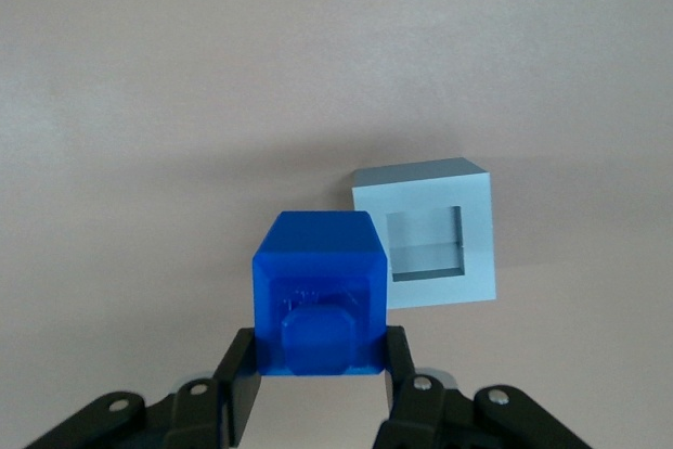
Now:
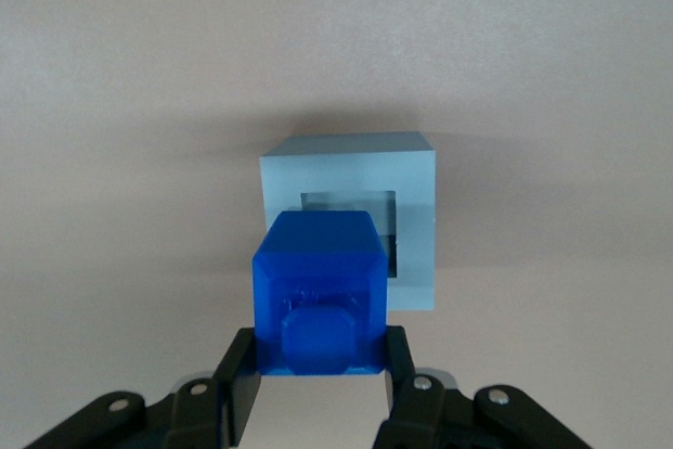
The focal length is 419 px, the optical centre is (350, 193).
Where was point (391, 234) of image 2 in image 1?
[458, 241]
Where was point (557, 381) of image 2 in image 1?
[598, 364]
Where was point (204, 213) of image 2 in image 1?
hidden
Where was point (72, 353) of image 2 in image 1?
[171, 370]
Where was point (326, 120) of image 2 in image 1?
[385, 154]
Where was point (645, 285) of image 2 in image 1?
[665, 273]
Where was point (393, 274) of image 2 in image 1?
[461, 273]
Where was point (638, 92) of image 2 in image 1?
[640, 112]
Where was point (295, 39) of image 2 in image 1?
[357, 91]
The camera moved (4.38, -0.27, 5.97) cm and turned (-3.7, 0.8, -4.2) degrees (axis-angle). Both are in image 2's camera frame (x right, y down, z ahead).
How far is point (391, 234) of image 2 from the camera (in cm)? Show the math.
In image 1: (458, 241)
Lens distortion: small
Corrected for the turn = (458, 241) rotated by (3.7, -0.8, 4.2) degrees = (448, 221)
Shift in x = 448 - 391 = 57 px
Pixels from centre = 448 - 350 = 98 px
Depth = (focal length × move right - pixels from centre × move ahead) / shift = (419 × 4.38 - 98 × 5.97) / 57 = (1835.22 - 585.06) / 57 = 1250.16 / 57 = 21.9 cm
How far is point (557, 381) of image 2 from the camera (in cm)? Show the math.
In image 1: (598, 364)
Lens distortion: small
Corrected for the turn = (598, 364) rotated by (3.7, -0.8, 4.2) degrees = (572, 349)
Shift in y = 349 - 381 = -32 px
Pixels from centre = 349 - 193 = 156 px
Depth = (focal length × move down - pixels from centre × move ahead) / shift = (419 × (-0.27) - 156 × 5.97) / (-32) = (-113.13 - 931.32) / (-32) = -1044.45 / (-32) = 32.6 cm
